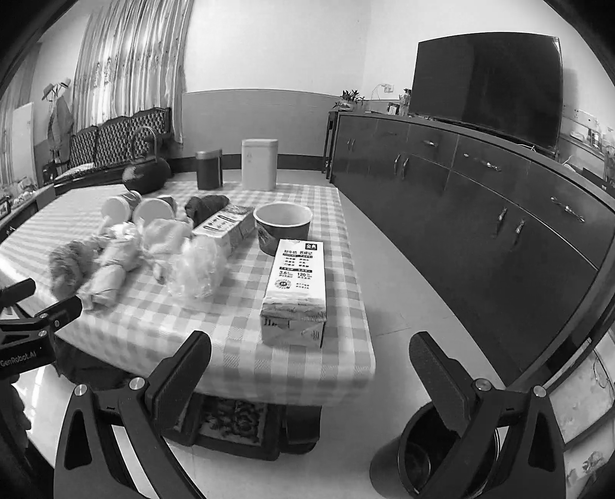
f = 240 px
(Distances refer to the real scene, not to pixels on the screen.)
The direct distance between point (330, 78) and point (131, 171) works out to 2.60 meters.
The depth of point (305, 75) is 2.03 meters.
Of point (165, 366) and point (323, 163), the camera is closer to point (165, 366).
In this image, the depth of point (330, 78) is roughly 2.09 meters.
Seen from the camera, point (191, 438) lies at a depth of 0.36 meters.
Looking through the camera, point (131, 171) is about 0.46 meters away.
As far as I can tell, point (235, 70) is 1.83 meters from the camera.
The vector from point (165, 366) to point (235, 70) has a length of 2.90 meters.
